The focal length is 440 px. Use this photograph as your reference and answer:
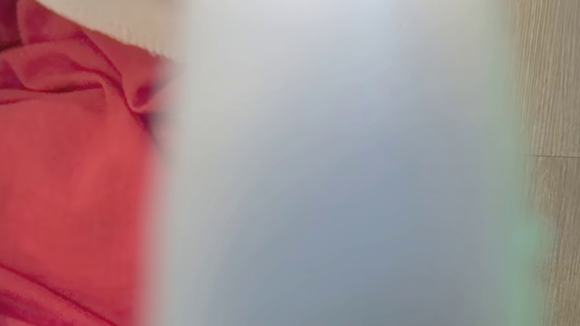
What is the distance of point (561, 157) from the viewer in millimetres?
333

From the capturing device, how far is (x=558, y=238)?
332mm

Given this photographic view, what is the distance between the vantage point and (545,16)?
1.113 feet

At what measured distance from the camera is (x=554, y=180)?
1.096 feet

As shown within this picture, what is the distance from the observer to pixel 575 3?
0.33m

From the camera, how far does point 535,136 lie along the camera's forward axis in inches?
13.37

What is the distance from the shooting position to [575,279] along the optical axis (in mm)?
329

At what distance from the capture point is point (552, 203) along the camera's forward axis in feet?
1.10
